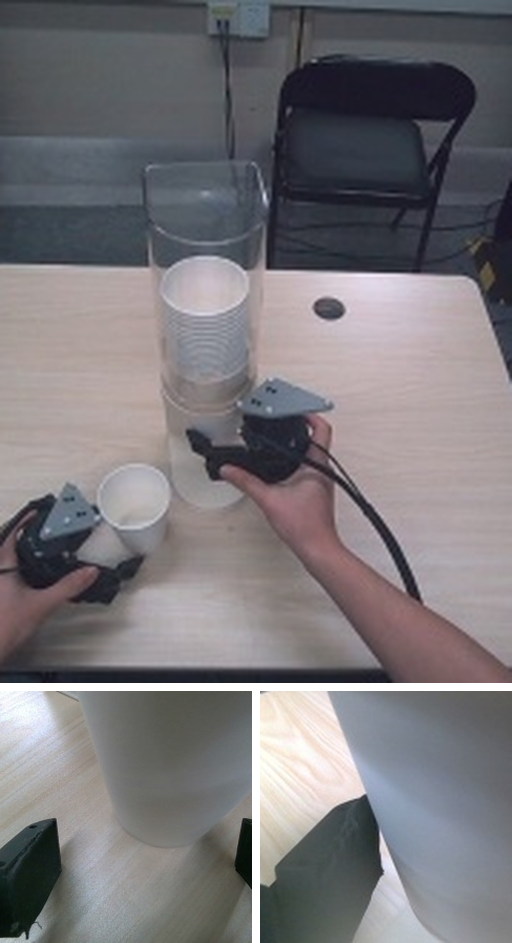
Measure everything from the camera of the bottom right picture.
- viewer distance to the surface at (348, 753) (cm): 33
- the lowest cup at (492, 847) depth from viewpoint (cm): 7
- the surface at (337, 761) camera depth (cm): 32
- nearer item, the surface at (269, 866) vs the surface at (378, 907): surface at (378, 907)
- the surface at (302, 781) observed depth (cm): 31
